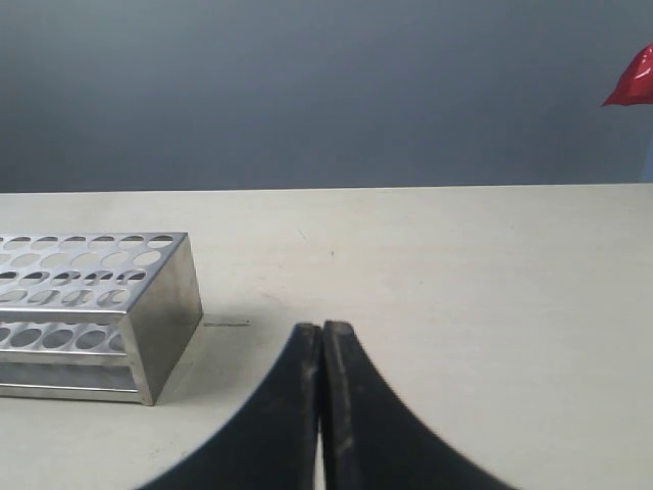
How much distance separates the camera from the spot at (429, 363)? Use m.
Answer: Roughly 0.39 m.
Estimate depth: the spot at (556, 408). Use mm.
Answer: 342 mm, roughly.
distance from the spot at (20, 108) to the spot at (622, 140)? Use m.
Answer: Around 1.05 m.
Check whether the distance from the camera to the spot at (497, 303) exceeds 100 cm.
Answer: No.
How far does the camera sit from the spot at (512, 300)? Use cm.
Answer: The depth is 45 cm.
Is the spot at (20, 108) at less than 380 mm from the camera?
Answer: No.
